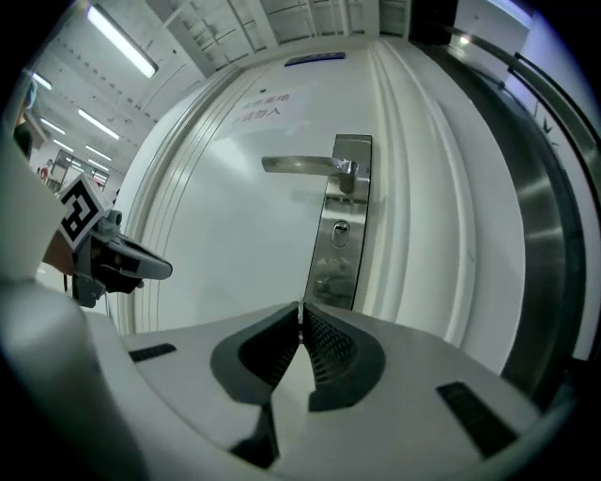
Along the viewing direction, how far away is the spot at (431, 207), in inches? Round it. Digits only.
6
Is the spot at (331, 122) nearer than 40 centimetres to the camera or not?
Yes
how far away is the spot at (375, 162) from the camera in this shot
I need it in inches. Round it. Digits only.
8
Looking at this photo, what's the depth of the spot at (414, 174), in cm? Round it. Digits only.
16
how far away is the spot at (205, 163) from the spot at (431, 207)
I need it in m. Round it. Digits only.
0.54
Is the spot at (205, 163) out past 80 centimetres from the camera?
No
